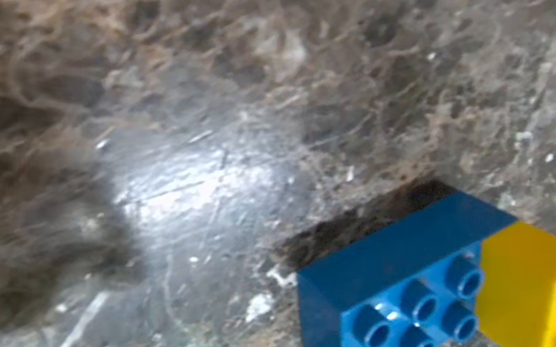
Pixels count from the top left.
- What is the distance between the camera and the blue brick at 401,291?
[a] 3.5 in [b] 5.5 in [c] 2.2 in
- [b]
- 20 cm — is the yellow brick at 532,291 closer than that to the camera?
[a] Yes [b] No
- [a]
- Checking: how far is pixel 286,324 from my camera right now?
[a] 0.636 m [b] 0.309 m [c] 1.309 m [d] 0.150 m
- [d]
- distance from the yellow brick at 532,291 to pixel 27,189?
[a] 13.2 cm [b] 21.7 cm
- [a]
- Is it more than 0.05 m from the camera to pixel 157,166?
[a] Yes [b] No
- [a]
